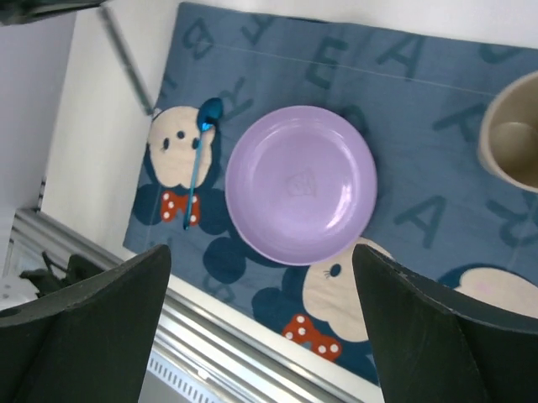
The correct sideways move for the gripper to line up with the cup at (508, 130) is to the right.
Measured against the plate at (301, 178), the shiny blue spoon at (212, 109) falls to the left in the image.
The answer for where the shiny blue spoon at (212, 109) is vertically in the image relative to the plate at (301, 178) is up.
